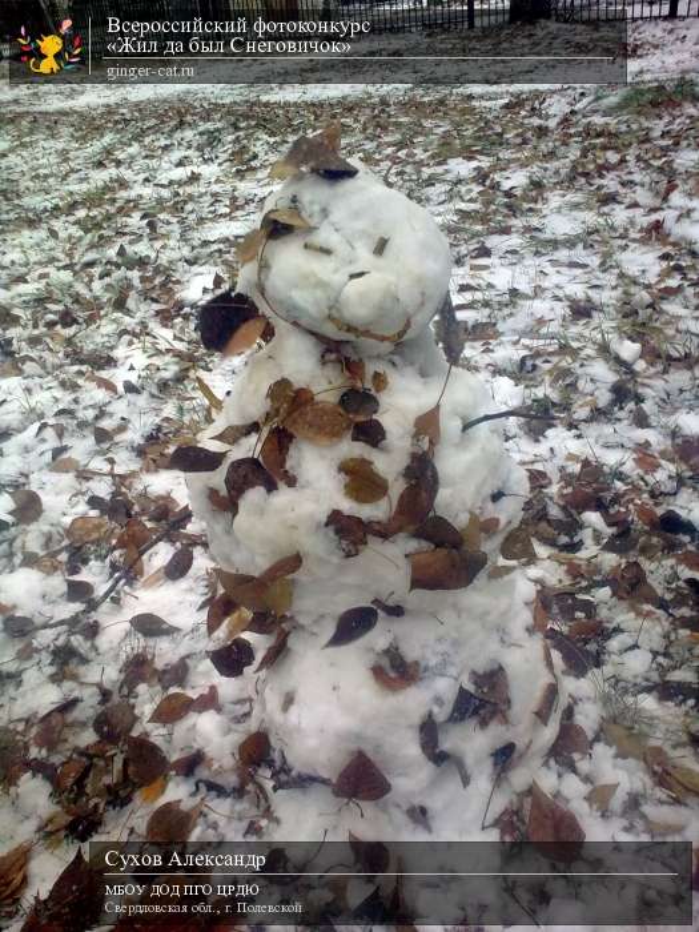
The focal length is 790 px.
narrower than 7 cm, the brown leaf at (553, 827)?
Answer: yes
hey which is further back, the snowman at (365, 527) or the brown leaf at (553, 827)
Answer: the brown leaf
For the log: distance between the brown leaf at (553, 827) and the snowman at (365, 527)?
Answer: 30.8 cm
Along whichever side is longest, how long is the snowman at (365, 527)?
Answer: 50.4 cm
